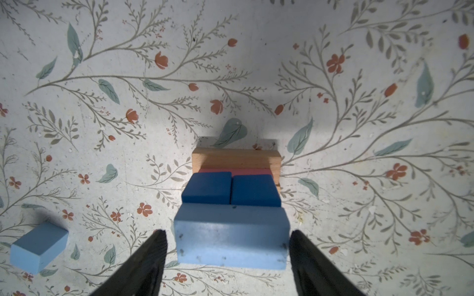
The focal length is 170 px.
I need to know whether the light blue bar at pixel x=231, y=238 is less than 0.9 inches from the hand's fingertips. Yes
